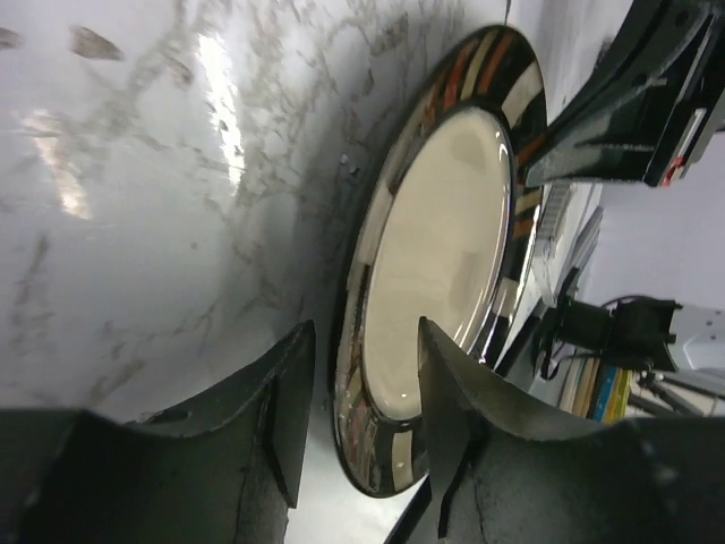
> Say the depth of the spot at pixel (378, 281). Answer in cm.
19.2 centimeters
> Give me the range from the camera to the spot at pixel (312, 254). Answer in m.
0.156 meters
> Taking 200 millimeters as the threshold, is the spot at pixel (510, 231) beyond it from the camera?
yes
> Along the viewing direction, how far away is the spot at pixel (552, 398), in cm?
82.3 centimeters
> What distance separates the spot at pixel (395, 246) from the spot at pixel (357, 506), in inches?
5.9 inches
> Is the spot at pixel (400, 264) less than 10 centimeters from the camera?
no
